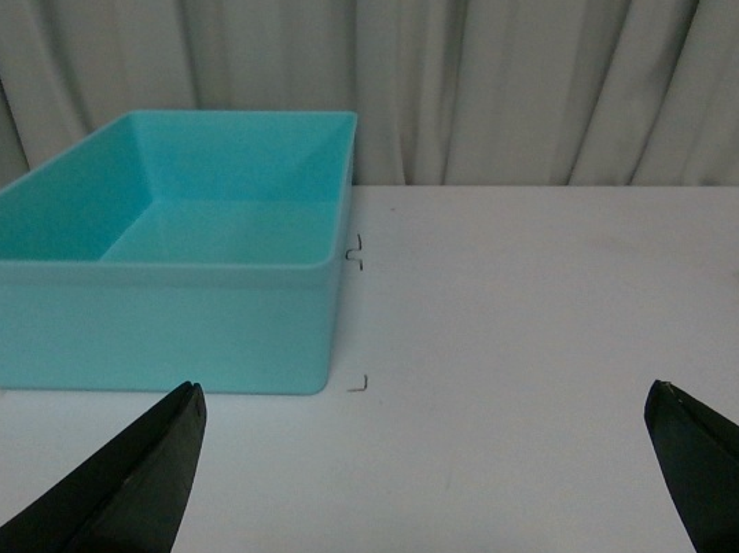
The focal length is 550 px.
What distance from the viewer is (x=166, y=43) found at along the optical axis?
1.758 feet

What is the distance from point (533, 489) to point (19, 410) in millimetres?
335

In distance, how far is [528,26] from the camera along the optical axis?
538 mm

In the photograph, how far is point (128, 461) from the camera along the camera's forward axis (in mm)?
77

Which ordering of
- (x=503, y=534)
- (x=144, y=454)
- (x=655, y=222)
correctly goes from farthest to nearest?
(x=655, y=222) > (x=503, y=534) > (x=144, y=454)

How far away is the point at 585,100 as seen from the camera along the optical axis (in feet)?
1.939

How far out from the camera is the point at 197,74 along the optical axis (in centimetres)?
56.7

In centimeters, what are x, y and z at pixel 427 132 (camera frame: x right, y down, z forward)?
(6.4, -15.7, 59.8)

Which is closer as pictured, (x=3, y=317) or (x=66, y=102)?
(x=3, y=317)

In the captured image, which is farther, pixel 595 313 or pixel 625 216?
pixel 625 216

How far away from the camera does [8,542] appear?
0.212 feet

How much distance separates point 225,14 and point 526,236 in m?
0.380

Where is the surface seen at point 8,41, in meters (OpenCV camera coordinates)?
(-0.355, -0.232, 0.532)

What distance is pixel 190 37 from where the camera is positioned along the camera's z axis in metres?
0.547

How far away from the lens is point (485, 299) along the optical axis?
0.486m

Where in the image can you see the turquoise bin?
(150,325)

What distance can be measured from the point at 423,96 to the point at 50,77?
0.384 meters

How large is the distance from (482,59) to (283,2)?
206mm
